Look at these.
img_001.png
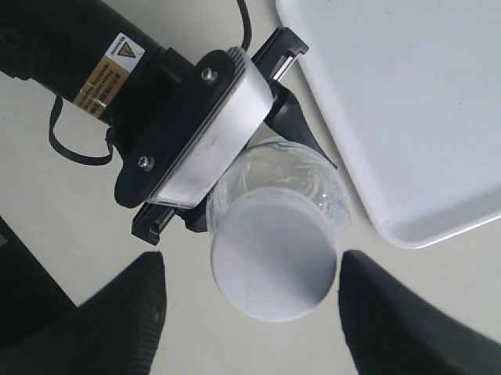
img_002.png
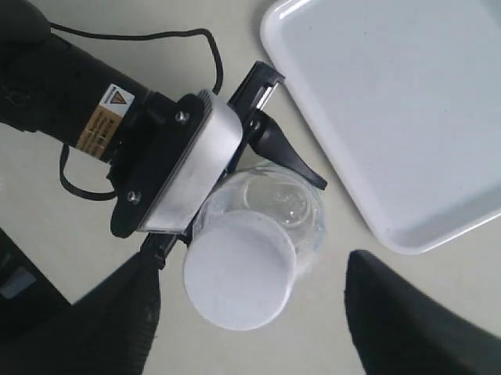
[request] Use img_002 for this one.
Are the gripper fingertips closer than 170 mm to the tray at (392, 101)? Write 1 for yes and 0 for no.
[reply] 0
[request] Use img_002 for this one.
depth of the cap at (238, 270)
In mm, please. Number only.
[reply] 134
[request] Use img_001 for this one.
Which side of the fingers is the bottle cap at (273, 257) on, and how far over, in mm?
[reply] 6 to the right
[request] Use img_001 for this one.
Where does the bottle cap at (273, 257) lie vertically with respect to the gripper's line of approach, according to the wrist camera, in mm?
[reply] 9 up
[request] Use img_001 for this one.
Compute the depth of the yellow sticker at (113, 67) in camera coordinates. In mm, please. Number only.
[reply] 196
